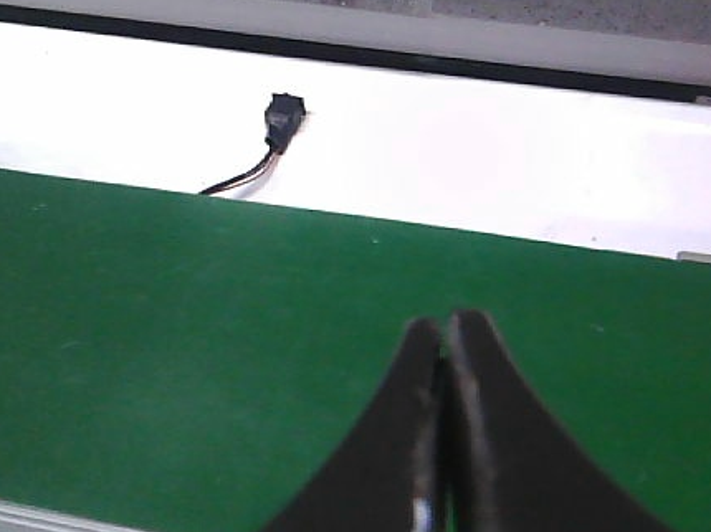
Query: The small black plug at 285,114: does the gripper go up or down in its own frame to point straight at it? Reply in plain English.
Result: In the tool frame, the vertical direction toward the small black plug at 285,114 is down.
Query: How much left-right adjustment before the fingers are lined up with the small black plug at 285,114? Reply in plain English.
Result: For the fingers to line up with the small black plug at 285,114, the hand should shift 10.2 centimetres to the left.
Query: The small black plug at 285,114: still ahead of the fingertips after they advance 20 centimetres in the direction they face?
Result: yep
